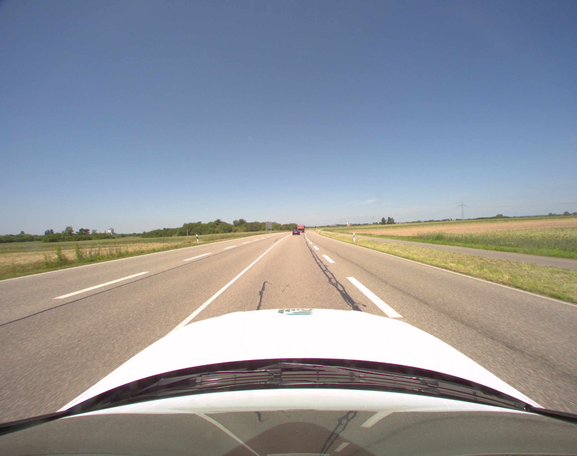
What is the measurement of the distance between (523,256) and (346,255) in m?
8.29

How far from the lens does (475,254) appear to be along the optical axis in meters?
11.5

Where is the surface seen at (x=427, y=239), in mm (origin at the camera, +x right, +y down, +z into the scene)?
(13216, 1264, 21173)

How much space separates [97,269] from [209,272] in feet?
16.4

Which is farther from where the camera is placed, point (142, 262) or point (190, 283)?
point (142, 262)

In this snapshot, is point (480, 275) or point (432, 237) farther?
point (432, 237)

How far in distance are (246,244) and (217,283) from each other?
49.1ft

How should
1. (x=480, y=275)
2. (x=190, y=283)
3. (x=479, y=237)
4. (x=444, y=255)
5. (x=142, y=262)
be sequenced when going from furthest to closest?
1. (x=479, y=237)
2. (x=444, y=255)
3. (x=142, y=262)
4. (x=480, y=275)
5. (x=190, y=283)

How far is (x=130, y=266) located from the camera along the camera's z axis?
9.27 m

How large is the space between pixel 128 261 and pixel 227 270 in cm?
618

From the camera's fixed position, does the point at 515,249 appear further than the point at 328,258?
Yes

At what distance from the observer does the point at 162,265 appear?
9507mm

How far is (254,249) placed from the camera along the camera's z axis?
16.2m

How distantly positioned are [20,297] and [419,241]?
24444mm

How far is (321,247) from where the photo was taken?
17469 mm

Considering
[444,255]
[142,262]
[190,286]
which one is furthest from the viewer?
[444,255]

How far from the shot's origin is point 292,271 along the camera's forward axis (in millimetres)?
7588

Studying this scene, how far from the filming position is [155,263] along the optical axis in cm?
993

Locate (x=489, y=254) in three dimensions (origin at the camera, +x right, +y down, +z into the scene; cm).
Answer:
(1051, 144, 1154)

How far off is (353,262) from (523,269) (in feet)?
19.2

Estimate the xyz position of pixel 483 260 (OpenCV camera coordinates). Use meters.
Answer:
(8.48, 1.47, 9.58)

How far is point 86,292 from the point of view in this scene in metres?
5.50

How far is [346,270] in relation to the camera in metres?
7.72
